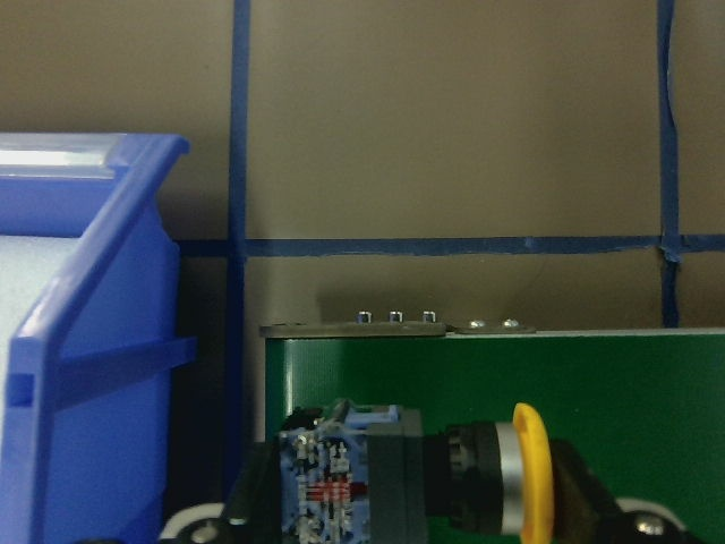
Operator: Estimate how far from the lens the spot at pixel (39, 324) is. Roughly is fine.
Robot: Depth: 165 mm.
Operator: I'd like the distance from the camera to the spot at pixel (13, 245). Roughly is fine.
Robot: I'd say 278 mm.
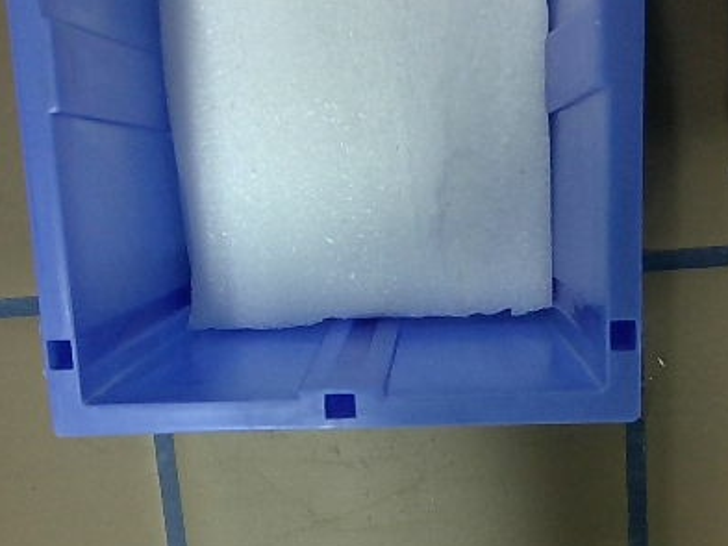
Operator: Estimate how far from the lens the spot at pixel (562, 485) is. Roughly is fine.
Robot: Depth: 431 mm.
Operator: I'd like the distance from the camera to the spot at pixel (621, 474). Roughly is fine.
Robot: I'd say 428 mm.
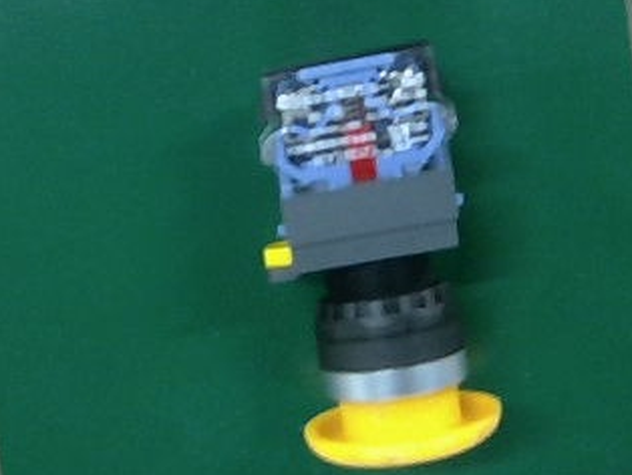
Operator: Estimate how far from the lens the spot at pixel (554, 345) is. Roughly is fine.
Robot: Depth: 207 mm.
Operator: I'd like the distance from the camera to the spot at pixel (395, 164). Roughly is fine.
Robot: I'd say 188 mm.
